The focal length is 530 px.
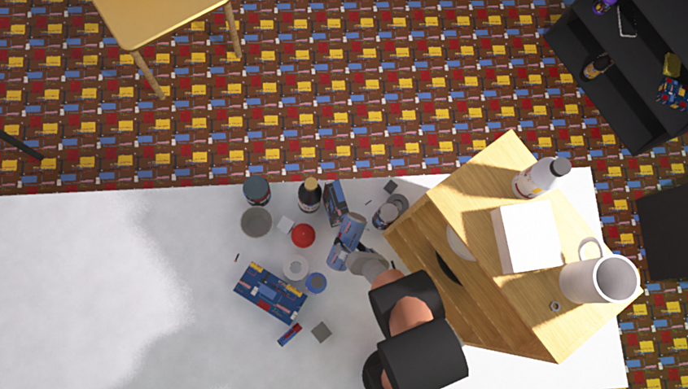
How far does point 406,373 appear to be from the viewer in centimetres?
81.5

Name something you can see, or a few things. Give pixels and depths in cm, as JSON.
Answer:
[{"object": "jar", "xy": [256, 190], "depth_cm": 134.5}, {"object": "cube", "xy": [321, 332], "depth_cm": 134.9}, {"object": "block", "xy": [285, 225], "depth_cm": 140.4}, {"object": "mug", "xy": [608, 277], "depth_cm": 90.7}]

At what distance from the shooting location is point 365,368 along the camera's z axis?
134.6cm

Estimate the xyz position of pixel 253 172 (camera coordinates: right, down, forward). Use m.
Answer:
(-0.384, -0.092, 2.250)

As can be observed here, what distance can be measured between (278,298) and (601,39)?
176.9cm

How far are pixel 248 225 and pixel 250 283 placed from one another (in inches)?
6.38

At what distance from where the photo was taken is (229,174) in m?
2.24

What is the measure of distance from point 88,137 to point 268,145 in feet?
2.46

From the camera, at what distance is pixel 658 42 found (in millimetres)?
2237

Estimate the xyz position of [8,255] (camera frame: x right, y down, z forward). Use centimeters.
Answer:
(-86.2, 15.6, 136.2)

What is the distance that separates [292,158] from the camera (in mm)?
2278

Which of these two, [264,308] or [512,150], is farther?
[264,308]

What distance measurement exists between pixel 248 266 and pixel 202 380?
1.004ft

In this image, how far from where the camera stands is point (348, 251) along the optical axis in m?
1.16

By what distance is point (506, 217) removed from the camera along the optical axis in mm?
901

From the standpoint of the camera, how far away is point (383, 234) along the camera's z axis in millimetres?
1446

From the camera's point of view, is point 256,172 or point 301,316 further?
point 256,172

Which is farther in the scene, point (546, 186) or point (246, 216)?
point (246, 216)
